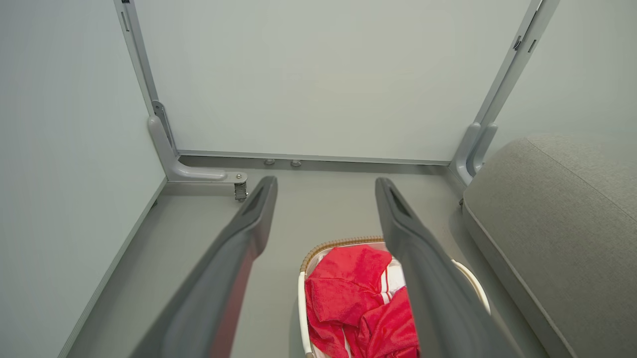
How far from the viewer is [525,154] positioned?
50.1 cm

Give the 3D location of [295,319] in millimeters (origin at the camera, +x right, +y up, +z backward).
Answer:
(-46, -299, -480)

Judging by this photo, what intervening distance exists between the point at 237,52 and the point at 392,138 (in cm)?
51.6

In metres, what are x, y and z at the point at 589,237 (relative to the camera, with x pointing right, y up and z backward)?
(0.435, -0.108, -0.365)

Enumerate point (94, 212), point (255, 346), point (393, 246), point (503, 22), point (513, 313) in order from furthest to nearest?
1. point (503, 22)
2. point (513, 313)
3. point (255, 346)
4. point (94, 212)
5. point (393, 246)

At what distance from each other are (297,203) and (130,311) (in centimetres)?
44.9

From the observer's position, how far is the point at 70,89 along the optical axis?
33.7 cm

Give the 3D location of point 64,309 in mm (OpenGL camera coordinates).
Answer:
(-378, -207, -334)

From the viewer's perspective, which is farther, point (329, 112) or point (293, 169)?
point (293, 169)

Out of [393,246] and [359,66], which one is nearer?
[393,246]

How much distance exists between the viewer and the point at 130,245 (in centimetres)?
56.7

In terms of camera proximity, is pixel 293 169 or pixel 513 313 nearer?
pixel 513 313

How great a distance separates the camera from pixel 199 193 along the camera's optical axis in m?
0.719

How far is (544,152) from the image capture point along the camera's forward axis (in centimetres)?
47.5

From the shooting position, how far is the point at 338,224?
680 mm

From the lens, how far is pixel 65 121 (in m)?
0.332

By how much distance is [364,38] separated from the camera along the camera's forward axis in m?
0.600

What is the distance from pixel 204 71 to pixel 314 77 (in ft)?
0.925

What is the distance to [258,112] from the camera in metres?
0.692

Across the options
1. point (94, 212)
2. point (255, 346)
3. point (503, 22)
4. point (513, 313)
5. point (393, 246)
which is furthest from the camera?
point (503, 22)

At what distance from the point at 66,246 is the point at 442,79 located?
885 millimetres

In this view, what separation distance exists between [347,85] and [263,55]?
233 millimetres

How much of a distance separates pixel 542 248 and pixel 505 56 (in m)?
0.529
